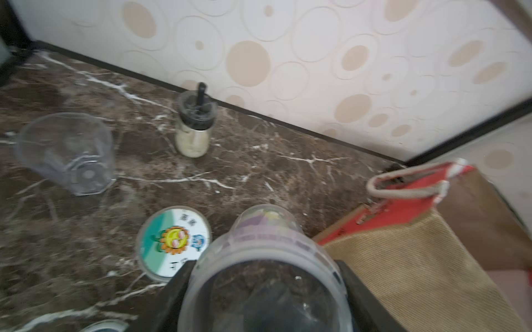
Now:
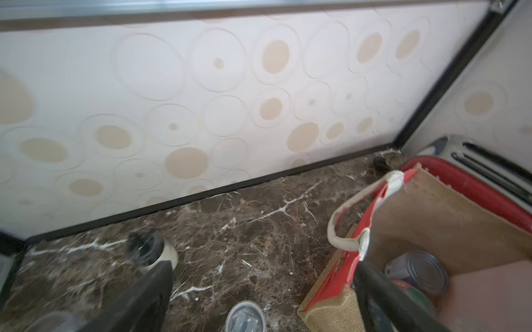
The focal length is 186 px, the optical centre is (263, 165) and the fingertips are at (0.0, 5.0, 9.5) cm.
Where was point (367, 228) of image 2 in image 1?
[443, 180]
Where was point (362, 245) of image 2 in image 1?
[441, 188]
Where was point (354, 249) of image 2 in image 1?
[423, 194]
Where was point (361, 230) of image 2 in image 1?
[432, 182]
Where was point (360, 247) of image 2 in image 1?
[440, 189]
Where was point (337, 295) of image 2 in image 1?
[401, 221]
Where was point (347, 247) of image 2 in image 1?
[407, 194]
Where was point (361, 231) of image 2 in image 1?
[434, 183]
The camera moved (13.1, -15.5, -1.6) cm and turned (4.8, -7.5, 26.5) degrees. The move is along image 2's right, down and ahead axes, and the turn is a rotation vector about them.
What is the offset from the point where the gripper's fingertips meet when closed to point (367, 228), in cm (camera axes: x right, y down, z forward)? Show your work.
Match in image 1: (443, 180)
Lens distortion: small
Corrected for the turn = (443, 180) rotated by (-4.8, 7.5, -26.5) degrees = (483, 99)
Parallax in y = 99 − 228 = -129 px
Pixels from centre = 99 − 165 = -66 px
Depth = (focal length × move down − pixels from centre × move ahead) ÷ parallax = (186 × (-15.5) − (-66) × (-1.6)) ÷ (-129) = (-2883 − 105.6) ÷ (-129) = -2988.6 ÷ (-129) = 23.2 cm
Right of the camera ≈ 12.9 cm
Down from the camera ≈ 7.3 cm
From the fingertips = (right, down, depth) − fingertips = (12.9, 7.3, 23.2) − (0.0, 5.0, 9.5) = (12.9, 2.3, 13.7) cm
Would closing now pinch that exact spot? no
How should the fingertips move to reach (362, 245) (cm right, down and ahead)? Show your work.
Match in image 1: (441, 188)
Lens distortion: small
Corrected for the turn = (441, 188) rotated by (-4.8, 7.5, -26.5) degrees = (486, 108)
Parallax in y = 108 − 245 = -137 px
Pixels from centre = 108 − 165 = -57 px
Depth = (focal length × move down − pixels from centre × move ahead) ÷ parallax = (186 × (-15.5) − (-57) × (-1.6)) ÷ (-137) = (-2883 − 91.2) ÷ (-137) = -2974.2 ÷ (-137) = 21.7 cm
Right of the camera ≈ 11.5 cm
Down from the camera ≈ 8.7 cm
From the fingertips = (right, down, depth) − fingertips = (11.5, 8.7, 21.7) − (0.0, 5.0, 9.5) = (11.5, 3.7, 12.2) cm
Would closing now pinch that exact spot? no
